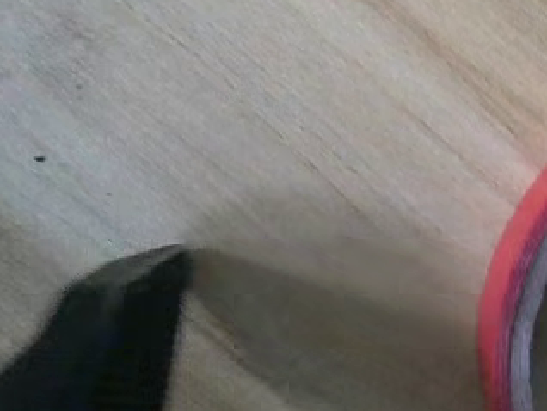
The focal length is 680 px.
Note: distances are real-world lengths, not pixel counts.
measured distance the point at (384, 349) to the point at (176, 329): 3.3 cm
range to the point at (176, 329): 9.3 cm
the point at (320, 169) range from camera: 10.3 cm
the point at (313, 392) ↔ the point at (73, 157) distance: 5.3 cm
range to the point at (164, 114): 10.5 cm
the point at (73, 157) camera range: 10.8 cm
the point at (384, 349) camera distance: 10.5 cm
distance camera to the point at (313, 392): 10.8 cm
